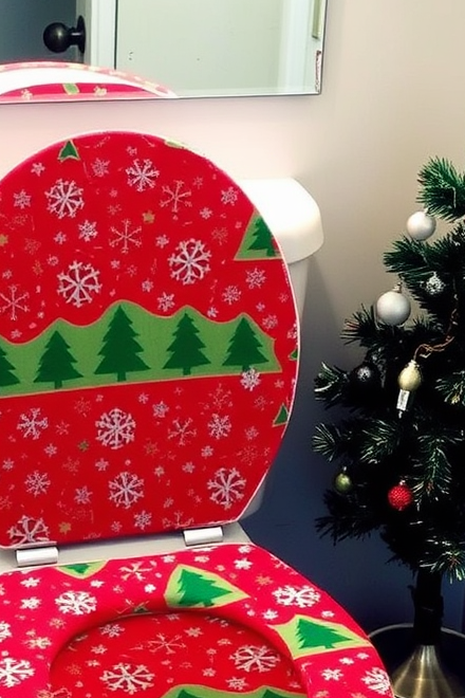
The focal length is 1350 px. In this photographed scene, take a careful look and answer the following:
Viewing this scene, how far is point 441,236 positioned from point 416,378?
335 mm

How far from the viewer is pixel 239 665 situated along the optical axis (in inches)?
54.6

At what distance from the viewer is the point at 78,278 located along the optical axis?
143 cm

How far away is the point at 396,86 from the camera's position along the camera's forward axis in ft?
5.62

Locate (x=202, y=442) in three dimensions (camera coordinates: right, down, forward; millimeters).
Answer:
(-34, 106, 1530)

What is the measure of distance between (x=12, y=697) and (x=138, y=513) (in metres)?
0.32

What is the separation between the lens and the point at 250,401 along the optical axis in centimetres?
153

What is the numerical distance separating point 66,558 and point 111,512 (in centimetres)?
7

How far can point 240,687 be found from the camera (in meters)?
1.36

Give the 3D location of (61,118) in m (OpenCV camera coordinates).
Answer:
(-0.21, -0.28, 1.62)

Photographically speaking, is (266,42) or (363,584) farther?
(363,584)

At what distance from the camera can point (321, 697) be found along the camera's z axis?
1286 mm

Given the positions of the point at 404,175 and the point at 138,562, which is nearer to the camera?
the point at 138,562

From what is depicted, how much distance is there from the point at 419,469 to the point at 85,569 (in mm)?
387

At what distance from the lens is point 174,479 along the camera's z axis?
5.03 feet

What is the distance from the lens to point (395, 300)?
1573mm

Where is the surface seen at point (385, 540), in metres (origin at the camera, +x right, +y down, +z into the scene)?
(0.18, 0.23, 1.65)

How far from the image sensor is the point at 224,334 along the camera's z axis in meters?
1.50

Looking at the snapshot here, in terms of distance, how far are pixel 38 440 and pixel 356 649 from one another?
405 millimetres

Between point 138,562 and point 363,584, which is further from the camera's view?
point 363,584

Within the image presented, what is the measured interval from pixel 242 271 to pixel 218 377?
12cm
